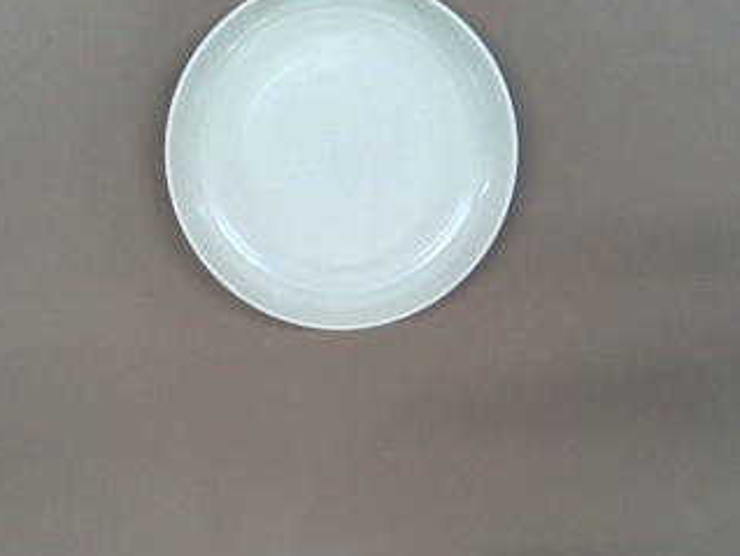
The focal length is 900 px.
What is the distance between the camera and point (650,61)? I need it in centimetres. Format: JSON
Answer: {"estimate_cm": 53.1}
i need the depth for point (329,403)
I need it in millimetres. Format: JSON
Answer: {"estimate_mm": 573}
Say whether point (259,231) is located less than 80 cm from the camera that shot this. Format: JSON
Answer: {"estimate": true}
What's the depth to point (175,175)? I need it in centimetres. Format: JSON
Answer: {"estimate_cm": 50.6}
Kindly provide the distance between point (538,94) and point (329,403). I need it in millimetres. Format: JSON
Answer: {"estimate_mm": 226}
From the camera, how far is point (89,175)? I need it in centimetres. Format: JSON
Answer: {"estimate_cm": 52.8}
